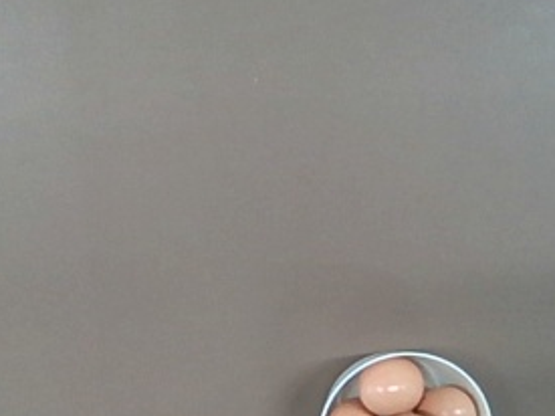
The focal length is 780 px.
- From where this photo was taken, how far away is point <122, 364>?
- Estimated at 21.5 in.
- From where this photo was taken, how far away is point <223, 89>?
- Estimated at 21.1 in.
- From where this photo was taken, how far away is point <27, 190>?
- Estimated at 20.9 in.
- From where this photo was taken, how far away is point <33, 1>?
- Estimated at 20.5 in.
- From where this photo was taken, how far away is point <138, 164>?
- Estimated at 21.1 in.
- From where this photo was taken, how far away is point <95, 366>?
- Estimated at 21.5 in.
